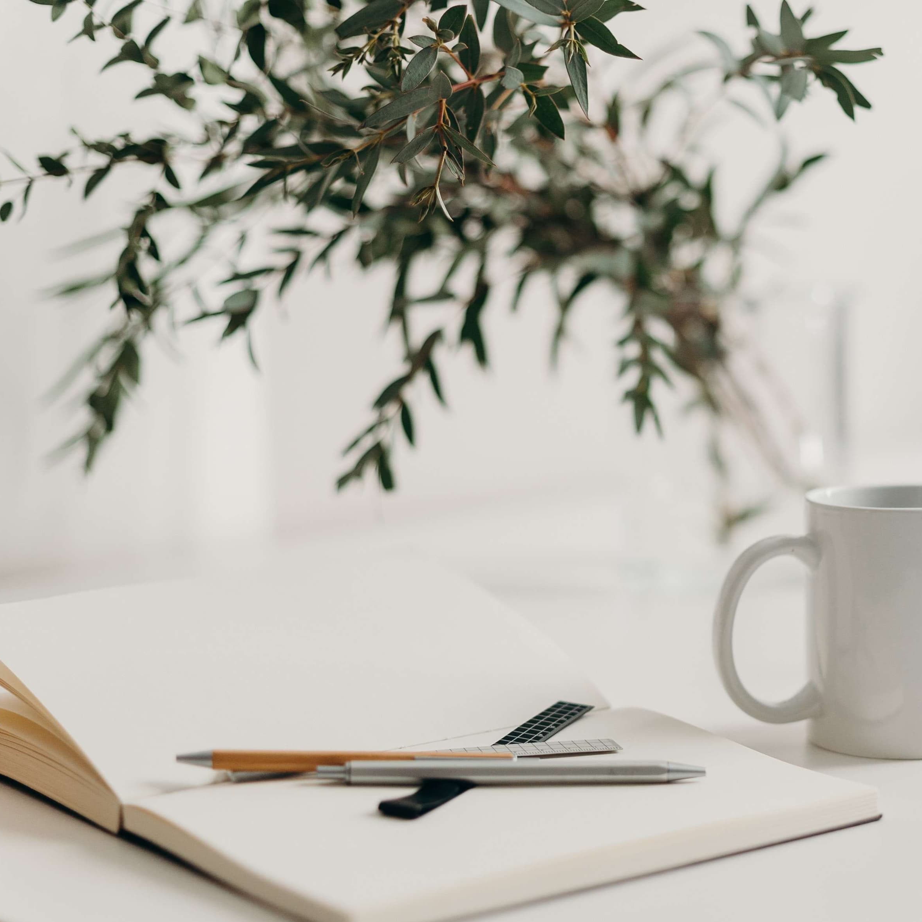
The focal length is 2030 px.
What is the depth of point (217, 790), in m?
0.69
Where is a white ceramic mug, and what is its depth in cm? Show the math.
Pixel: (895, 620)
Opposite edges: (871, 755), (919, 485)
Span in pixels = √((919 − 871)² + (755 − 485)²) = 274 px
Real span ≈ 10.4 cm
Depth = focal length × real span / span in pixels = 2030 × 10.4 / 274 = 77.1 cm
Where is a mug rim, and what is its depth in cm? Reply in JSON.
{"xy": [840, 489], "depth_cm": 81.4}
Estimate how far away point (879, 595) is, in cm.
76.0
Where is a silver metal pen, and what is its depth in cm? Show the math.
Pixel: (510, 770)
Opposite edges: (318, 770), (703, 770)
Span in pixels = 703 − 318 = 385 px
Real span ≈ 13.2 cm
Depth = focal length × real span / span in pixels = 2030 × 13.2 / 385 = 69.6 cm
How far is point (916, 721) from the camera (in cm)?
76.9
